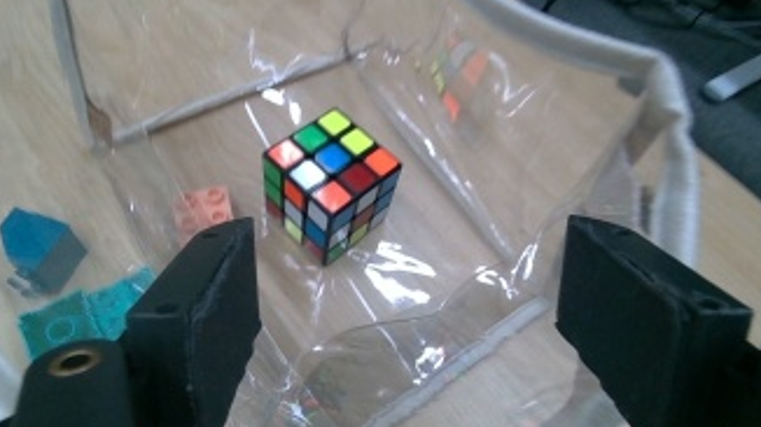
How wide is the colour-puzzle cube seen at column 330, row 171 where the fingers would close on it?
approx. 2.9 inches

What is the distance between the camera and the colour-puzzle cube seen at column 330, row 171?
approx. 10.8 inches

